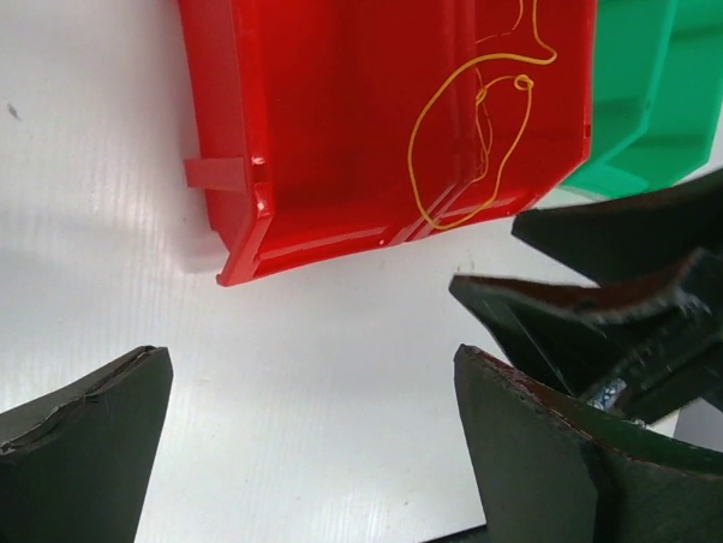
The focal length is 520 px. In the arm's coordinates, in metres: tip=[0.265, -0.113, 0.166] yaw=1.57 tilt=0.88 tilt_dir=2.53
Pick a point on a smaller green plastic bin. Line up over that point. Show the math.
Smaller green plastic bin: pixel (663, 39)
Where the gripper would land: (146, 287)
Offset right in the image ≈ 0.335 m
Offset up in the image ≈ 0.155 m
Image right, in the arm's axes = (cos(yaw), sin(yaw)) = (cos(1.57), sin(1.57)) = (0.001, 1.000)
Image up, in the arm's axes = (-sin(yaw), cos(yaw)) = (-1.000, 0.001)
Move = offset right × image right + offset up × image up = 0.335 × (0.001, 1.000) + 0.155 × (-1.000, 0.001) = (-0.155, 0.335) m
New position = tip + move = (0.265, -0.113) + (-0.155, 0.335) = (0.110, 0.222) m
Length of the move = √((-0.155)² + 0.335²) = 0.369 m
Lined up to begin with (within 0.02 m)? 0.369 ≥ 0.02, so no
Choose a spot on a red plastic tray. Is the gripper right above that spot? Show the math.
Red plastic tray: pixel (317, 72)
Where the gripper would land: (146, 287)
Offset right in the image ≈ 0.103 m
Offset up in the image ≈ 0.117 m
Image right, in the arm's axes = (cos(yaw), sin(yaw)) = (cos(1.57), sin(1.57)) = (0.001, 1.000)
Image up, in the arm's axes = (-sin(yaw), cos(yaw)) = (-1.000, 0.001)
Move = offset right × image right + offset up × image up = 0.103 × (0.001, 1.000) + 0.117 × (-1.000, 0.001) = (-0.117, 0.103) m
New position = tip + move = (0.265, -0.113) + (-0.117, 0.103) = (0.148, -0.010) m
Length of the move = √((-0.117)² + 0.103²) = 0.156 m
Lined up (within 0.02 m)? 0.156 ≥ 0.02, so no
